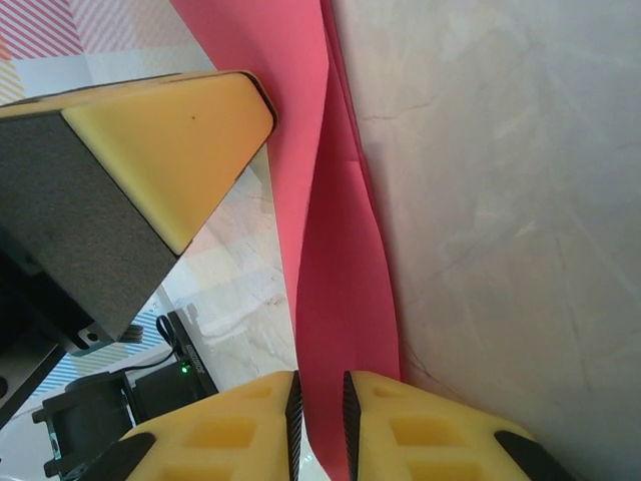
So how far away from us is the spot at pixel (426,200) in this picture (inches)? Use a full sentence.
The spot at pixel (426,200) is at a depth of 2.7 in.
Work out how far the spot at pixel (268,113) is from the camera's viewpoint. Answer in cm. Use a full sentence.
The estimated depth of the spot at pixel (268,113) from the camera is 9.2 cm.
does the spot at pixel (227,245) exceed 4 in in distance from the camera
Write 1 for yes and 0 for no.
1
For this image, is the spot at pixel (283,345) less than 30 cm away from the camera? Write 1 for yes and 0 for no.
1
